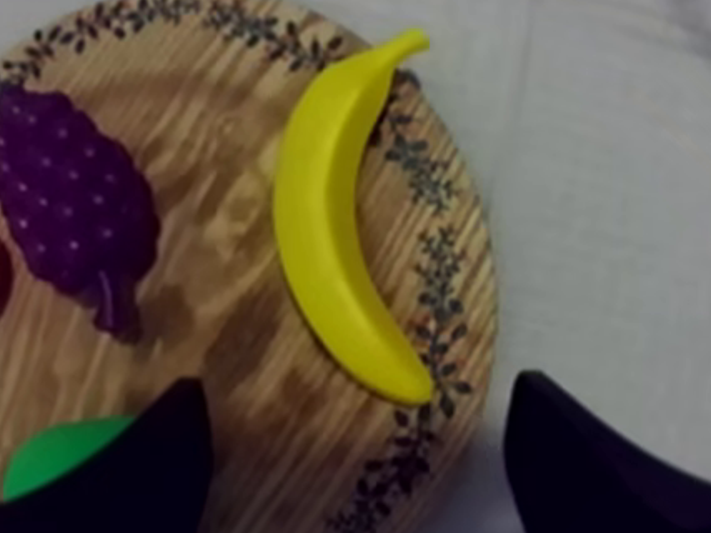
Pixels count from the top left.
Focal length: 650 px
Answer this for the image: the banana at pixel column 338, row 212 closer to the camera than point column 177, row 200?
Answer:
Yep
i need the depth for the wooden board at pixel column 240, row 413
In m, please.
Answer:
0.291m
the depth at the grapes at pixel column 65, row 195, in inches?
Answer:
10.1in
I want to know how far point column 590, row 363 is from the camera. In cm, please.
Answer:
28.6cm
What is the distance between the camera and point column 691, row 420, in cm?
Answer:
27.8cm
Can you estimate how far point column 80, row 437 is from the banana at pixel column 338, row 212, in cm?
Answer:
14.4cm
